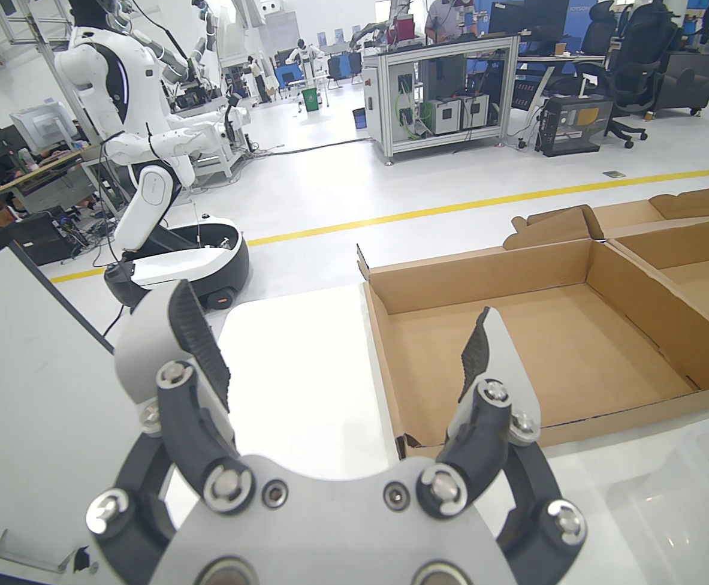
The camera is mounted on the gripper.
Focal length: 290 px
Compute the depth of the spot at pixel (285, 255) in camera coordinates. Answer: 76.2 in
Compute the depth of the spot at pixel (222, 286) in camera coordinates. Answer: 59.4 in
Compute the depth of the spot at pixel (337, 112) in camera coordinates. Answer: 187.2 in
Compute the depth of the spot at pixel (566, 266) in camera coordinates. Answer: 16.1 in
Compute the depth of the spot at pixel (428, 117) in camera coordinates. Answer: 113.5 in
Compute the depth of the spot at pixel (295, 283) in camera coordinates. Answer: 67.0 in
